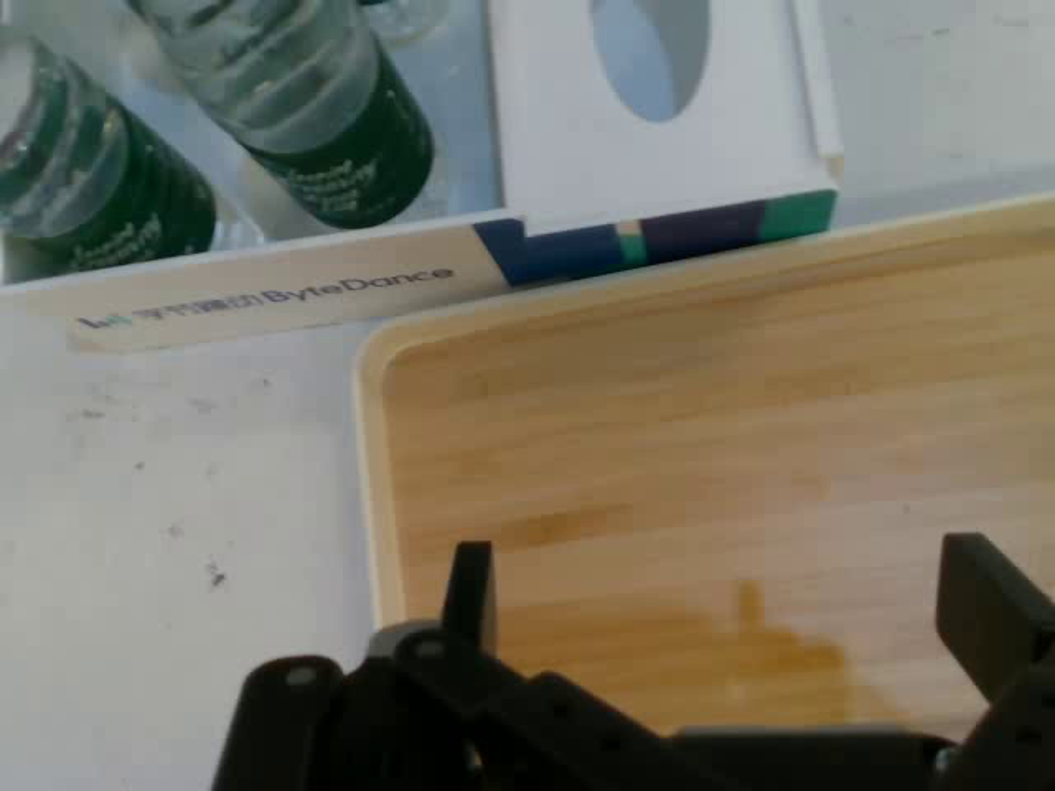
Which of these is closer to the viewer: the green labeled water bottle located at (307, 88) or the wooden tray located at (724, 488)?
The green labeled water bottle sits closer.

